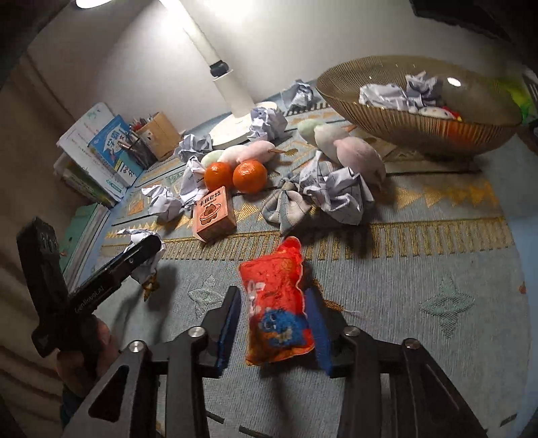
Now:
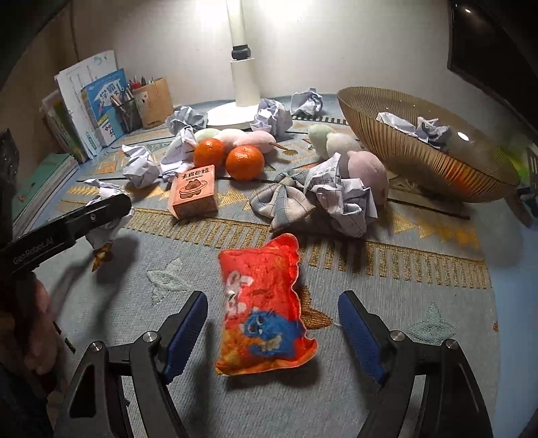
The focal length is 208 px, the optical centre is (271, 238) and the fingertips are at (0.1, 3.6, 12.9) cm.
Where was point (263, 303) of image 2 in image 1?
[274, 303]
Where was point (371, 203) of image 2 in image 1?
[365, 187]
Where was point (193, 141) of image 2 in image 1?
[201, 169]
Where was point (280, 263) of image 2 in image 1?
[287, 265]
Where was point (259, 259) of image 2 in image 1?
[268, 265]
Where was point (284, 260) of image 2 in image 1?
[291, 261]
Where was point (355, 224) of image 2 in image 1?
[348, 215]
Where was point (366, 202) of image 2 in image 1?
[359, 188]
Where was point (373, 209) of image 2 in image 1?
[367, 193]
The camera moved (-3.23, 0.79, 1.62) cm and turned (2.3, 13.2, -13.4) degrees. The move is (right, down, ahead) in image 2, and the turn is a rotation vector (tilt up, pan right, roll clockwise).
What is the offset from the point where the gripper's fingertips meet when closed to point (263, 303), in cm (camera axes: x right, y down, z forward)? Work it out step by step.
In image 1: (274, 303)
Lens distortion: small
Without the rotation = (274, 303) rotated by (-2.3, -13.2, 13.4) degrees = (208, 308)
Shift in x = 208 - 263 = -55 px
Pixels from centre = 208 - 271 = -63 px
Depth = (focal length * move right - pixels from centre * move ahead) / shift = (208 * (-3.23) - (-63) * 1.62) / (-55) = (-671.84 - (-102.06)) / (-55) = -569.78 / (-55) = 10.4 cm
Right of the camera = (x - centre x) * depth / focal length = (263 - 271) * 10.4 / 208 = -0.4 cm
Down from the camera = (y - centre y) * depth / focal length = (303 - 238) * 10.4 / 208 = 3.2 cm
From the fingertips = (right, down, depth) - fingertips = (-0.4, 3.2, 10.4) - (0.1, 3.6, 12.9) = (-0.5, -0.4, -2.5) cm
Would the fingertips close on that exact spot? yes
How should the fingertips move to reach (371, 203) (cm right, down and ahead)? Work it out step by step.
In image 1: (365, 187)
Lens distortion: small
Without the rotation = (365, 187) rotated by (-2.3, -13.2, 13.4) degrees = (319, 215)
Shift in x = 319 - 371 = -52 px
Pixels from centre = 319 - 271 = 48 px
Depth = (focal length * move right - pixels from centre * move ahead) / shift = (208 * (-3.23) - 48 * 1.62) / (-52) = (-671.84 - 77.76) / (-52) = -749.6 / (-52) = 14.4 cm
Right of the camera: about 7.6 cm
Down from the camera: about -2.7 cm
From the fingertips = (right, down, depth) - fingertips = (7.6, -2.7, 14.4) - (0.1, 3.6, 12.9) = (7.5, -6.3, 1.5) cm
Would the fingertips close on that exact spot? no
